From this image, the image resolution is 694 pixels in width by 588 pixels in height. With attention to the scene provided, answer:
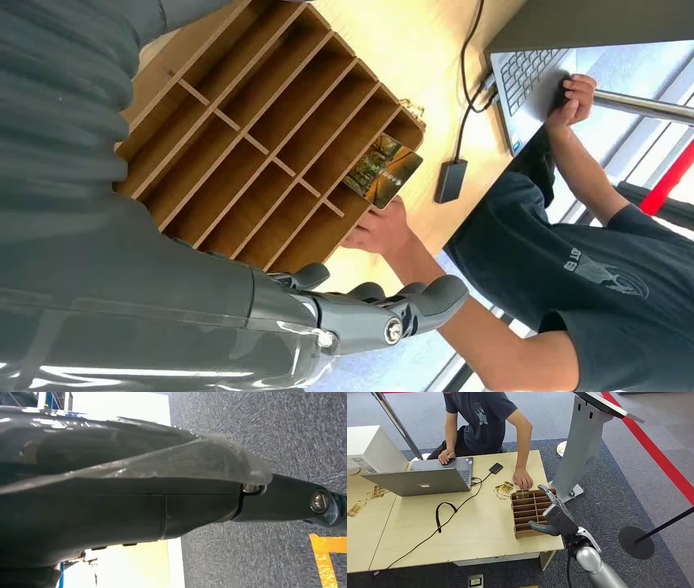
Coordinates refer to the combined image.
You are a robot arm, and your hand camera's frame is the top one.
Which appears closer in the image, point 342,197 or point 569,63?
point 342,197

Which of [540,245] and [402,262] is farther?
[540,245]

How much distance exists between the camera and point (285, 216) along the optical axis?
294mm

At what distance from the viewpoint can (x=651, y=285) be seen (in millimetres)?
572

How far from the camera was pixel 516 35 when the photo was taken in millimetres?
479

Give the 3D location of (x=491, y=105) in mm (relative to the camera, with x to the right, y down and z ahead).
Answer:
(235, -154, 568)

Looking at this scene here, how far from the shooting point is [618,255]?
638mm

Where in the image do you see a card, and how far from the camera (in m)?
(384, 170), 0.296 m

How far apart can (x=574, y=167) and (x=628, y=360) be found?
40.3 centimetres

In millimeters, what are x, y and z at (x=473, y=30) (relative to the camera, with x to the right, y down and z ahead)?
(169, -227, 465)

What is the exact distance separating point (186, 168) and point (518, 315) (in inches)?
28.03

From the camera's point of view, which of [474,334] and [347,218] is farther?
[474,334]

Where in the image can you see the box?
(245, 138)

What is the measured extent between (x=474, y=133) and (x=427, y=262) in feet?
0.760

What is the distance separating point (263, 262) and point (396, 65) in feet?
0.926

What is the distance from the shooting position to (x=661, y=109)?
37.50 inches

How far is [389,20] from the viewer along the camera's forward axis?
38.5 centimetres

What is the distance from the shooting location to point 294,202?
11.63 inches

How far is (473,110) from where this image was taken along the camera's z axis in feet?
1.728
